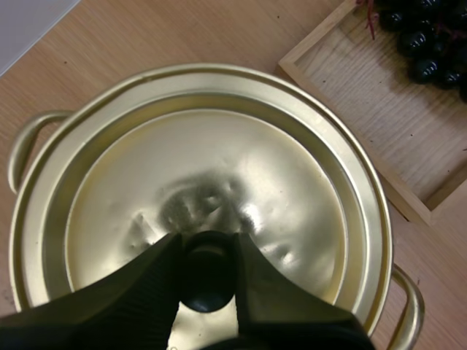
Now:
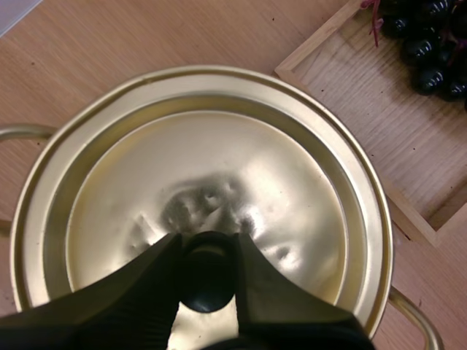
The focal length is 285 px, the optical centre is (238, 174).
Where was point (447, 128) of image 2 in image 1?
[444, 115]
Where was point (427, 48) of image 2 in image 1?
[421, 39]
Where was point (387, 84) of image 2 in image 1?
[385, 75]
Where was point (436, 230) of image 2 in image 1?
[431, 211]
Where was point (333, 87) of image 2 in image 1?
[334, 78]
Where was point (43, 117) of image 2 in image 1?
[74, 110]
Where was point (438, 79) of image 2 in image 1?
[432, 68]
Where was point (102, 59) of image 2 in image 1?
[125, 57]
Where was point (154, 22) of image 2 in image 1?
[170, 23]
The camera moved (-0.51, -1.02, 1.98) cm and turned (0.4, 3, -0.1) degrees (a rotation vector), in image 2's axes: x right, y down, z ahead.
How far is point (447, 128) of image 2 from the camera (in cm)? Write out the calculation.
Match in image 1: (444, 115)
Lens distortion: small
Without the rotation = (444, 115) rotated by (-0.4, -3, 0.1) degrees = (422, 119)
Parallax in x = 422 - 447 = -25 px
Pixels from centre = 422 - 238 = 184 px
Depth = (focal length × move right - pixels from centre × move ahead) / parallax = (285 × (-0.51) - 184 × 1.98) / (-25) = (-145.35 - 364.32) / (-25) = -509.67 / (-25) = 20.4 cm
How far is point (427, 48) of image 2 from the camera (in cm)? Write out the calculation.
Match in image 1: (421, 39)
Lens distortion: small
Without the rotation = (421, 39) rotated by (-0.4, -3, 0.1) degrees = (400, 46)
Parallax in x = 400 - 427 = -27 px
Pixels from centre = 400 - 238 = 162 px
Depth = (focal length × move right - pixels from centre × move ahead) / parallax = (285 × (-0.51) - 162 × 1.98) / (-27) = (-145.35 - 320.76) / (-27) = -466.11 / (-27) = 17.3 cm
